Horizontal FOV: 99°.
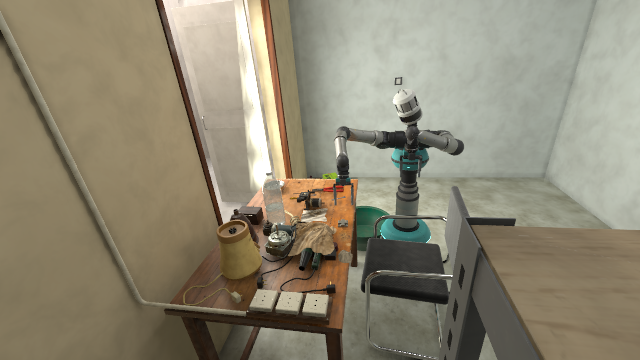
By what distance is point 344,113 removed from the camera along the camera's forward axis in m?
3.476

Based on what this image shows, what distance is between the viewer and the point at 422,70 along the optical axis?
3118mm

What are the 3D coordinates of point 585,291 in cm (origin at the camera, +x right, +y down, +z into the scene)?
(14.6, 6.2, 15.1)

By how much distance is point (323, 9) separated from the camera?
3.024 meters

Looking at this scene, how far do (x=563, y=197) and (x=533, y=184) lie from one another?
0.344 meters

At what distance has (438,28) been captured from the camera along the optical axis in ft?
9.581

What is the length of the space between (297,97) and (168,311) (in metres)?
2.843

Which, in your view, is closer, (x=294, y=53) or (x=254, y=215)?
(x=254, y=215)

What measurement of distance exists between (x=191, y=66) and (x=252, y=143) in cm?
95.9

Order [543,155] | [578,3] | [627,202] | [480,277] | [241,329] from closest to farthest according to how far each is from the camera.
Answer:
[480,277] → [241,329] → [627,202] → [578,3] → [543,155]

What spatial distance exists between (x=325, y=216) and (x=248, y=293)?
62.6 cm

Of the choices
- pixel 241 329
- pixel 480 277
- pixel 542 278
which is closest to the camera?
pixel 542 278

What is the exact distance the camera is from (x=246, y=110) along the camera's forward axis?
9.399 ft

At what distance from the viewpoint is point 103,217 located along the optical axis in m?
0.956

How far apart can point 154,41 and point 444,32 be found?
2.860 metres

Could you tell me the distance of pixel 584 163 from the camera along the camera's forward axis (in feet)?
9.049

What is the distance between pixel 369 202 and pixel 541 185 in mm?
2042

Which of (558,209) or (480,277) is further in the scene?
(558,209)

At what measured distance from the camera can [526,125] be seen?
3.180 metres

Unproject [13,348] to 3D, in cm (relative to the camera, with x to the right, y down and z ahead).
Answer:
(-80.1, 44.0, 71.7)

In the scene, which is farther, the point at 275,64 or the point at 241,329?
the point at 275,64

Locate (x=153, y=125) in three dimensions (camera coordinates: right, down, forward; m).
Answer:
(-0.713, -0.233, 1.173)

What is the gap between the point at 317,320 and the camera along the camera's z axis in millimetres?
957
